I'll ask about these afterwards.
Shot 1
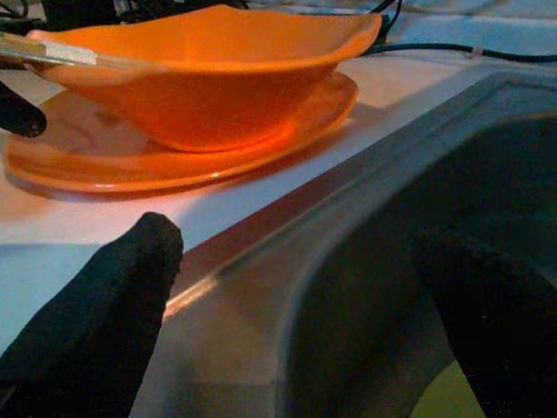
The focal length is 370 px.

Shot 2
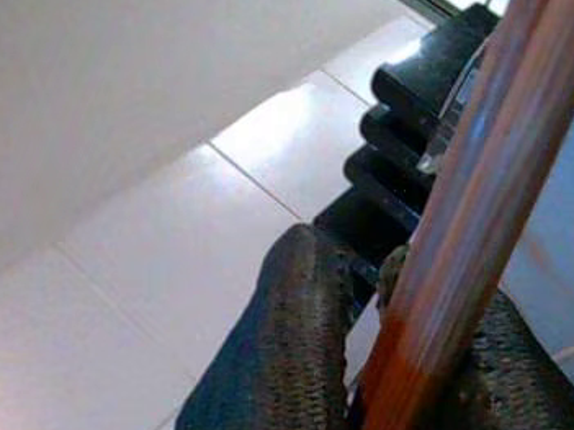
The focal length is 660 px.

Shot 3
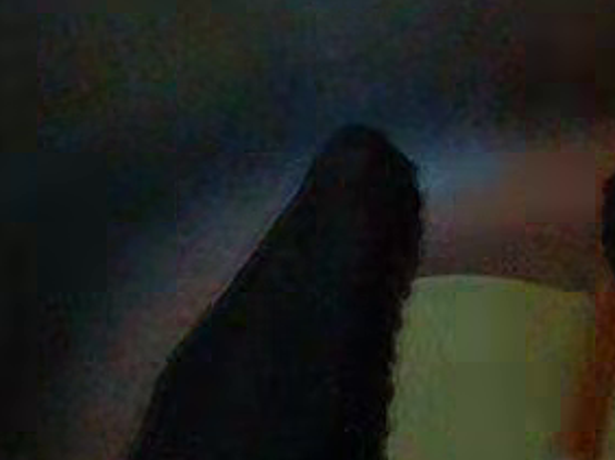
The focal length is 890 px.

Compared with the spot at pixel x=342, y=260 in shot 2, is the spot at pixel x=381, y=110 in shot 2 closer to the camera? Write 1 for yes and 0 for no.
0
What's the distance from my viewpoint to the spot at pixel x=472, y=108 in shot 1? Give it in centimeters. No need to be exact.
27 cm
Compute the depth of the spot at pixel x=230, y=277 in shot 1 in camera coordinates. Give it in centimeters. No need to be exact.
14 cm
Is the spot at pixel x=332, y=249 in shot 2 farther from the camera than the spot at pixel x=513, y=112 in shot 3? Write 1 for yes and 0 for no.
0
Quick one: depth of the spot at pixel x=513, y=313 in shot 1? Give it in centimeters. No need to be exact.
7 cm
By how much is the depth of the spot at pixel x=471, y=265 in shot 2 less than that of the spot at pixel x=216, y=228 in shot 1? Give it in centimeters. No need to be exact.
10 cm
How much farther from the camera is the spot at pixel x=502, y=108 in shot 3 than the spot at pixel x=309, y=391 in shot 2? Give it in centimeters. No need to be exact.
23 cm
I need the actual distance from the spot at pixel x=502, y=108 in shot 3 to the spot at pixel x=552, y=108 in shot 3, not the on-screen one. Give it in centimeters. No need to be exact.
2 cm
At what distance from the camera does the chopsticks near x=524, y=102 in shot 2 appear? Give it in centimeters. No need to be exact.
6 cm
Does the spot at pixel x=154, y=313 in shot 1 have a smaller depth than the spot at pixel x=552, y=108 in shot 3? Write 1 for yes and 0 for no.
1
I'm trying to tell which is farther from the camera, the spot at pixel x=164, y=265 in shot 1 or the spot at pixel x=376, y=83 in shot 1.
the spot at pixel x=376, y=83 in shot 1
